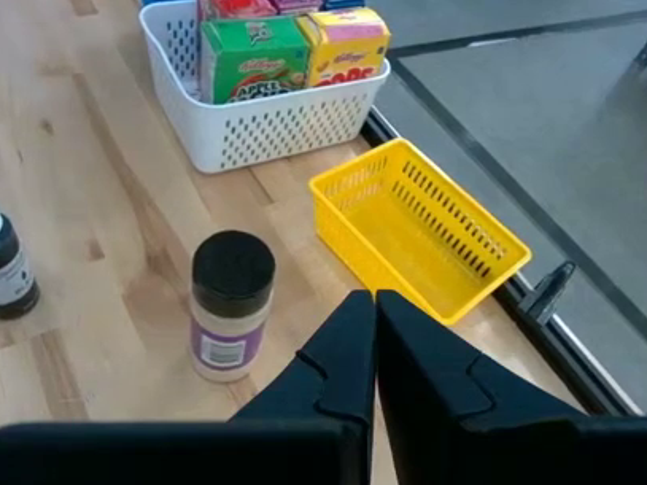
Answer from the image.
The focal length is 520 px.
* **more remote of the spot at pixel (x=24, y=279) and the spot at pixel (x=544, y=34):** The spot at pixel (x=544, y=34).
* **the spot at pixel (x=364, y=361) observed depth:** 7.4 cm.
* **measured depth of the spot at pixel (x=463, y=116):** 201.8 cm.
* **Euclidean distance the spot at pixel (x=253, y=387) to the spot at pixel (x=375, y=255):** 12.5 cm.
